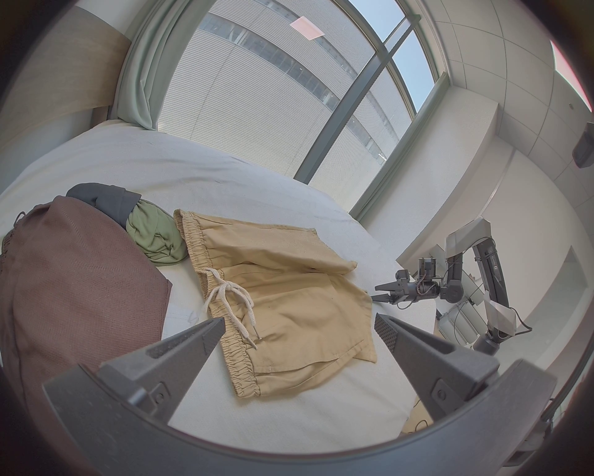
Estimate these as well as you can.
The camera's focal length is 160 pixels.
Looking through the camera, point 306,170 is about 148.3 cm away.
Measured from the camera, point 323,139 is 134.4 cm away.
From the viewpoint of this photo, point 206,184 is 46.7 cm away.
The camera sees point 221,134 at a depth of 96.9 cm.
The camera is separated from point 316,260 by 35.3 cm.
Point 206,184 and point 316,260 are 42.1 cm apart.
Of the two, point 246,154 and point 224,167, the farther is point 246,154.
